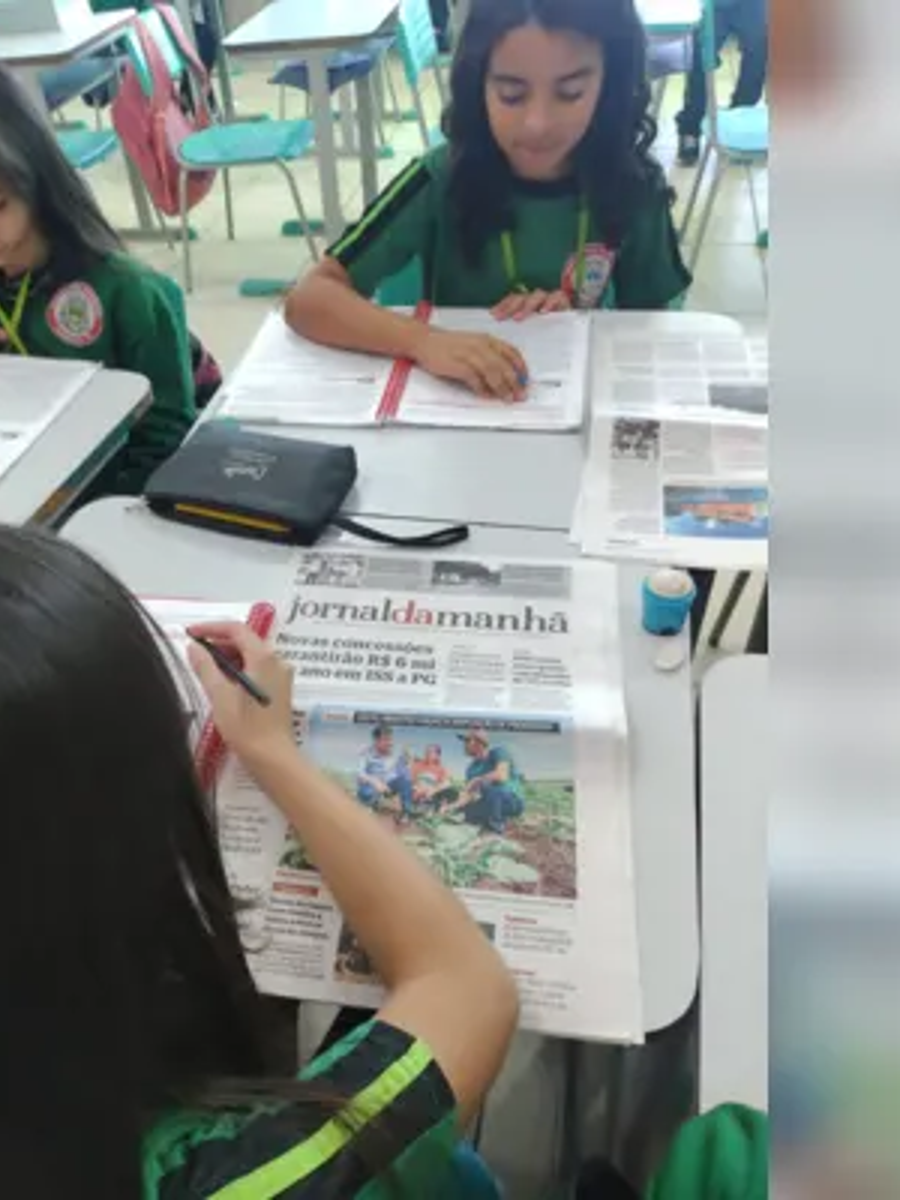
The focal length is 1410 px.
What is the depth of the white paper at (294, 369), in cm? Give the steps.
Edge pixels: (230, 372), (391, 372)
Actual size ≈ 16.5 cm
Size in the image = 391 - 230 = 161 px
Depth = focal length × actual size / size in the image = 1410 × 16.5 / 161 = 144.5 cm
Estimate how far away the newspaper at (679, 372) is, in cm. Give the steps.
Edge pixels: (591, 362), (768, 368)
Actual size ≈ 18.0 cm
Size in the image = √((768 - 591)² + (368 - 362)²) = 177 px
Depth = focal length × actual size / size in the image = 1410 × 18.0 / 177 = 143.4 cm
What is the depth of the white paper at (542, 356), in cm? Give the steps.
Edge pixels: (405, 377), (587, 383)
Actual size ≈ 18.3 cm
Size in the image = √((587 - 405)² + (383 - 377)²) = 182 px
Depth = focal length × actual size / size in the image = 1410 × 18.3 / 182 = 141.8 cm
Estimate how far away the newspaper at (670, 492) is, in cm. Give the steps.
Edge pixels: (575, 505), (769, 506)
Actual size ≈ 16.3 cm
Size in the image = √((769 - 575)² + (506 - 505)²) = 194 px
Depth = focal length × actual size / size in the image = 1410 × 16.3 / 194 = 118.5 cm
